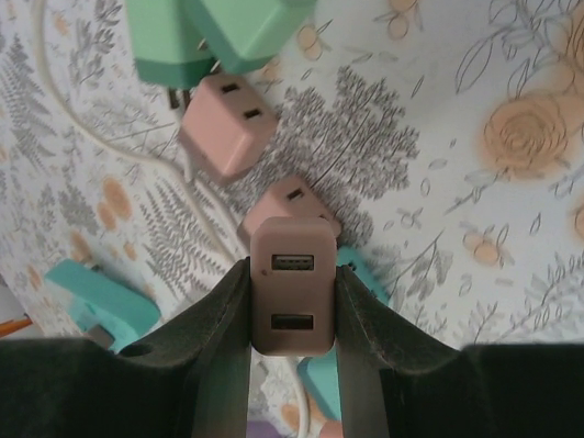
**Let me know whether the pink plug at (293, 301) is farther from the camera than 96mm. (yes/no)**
yes

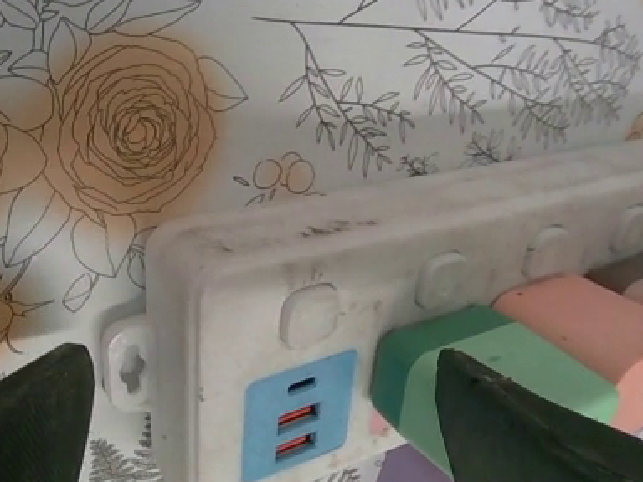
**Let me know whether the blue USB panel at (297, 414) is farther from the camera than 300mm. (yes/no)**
no

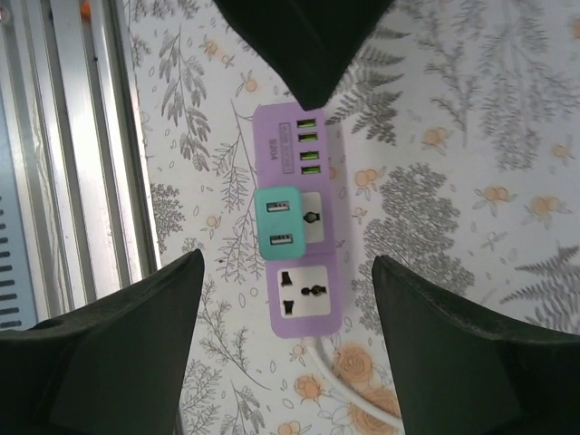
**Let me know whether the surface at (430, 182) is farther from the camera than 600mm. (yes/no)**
no

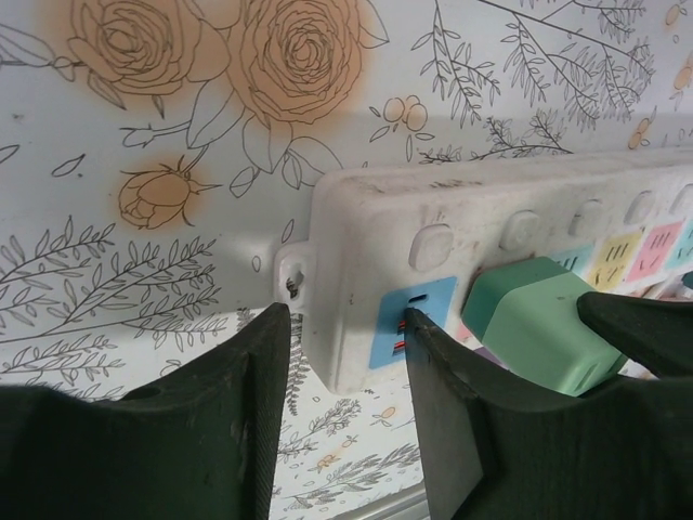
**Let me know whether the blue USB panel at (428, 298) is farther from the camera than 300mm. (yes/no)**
no

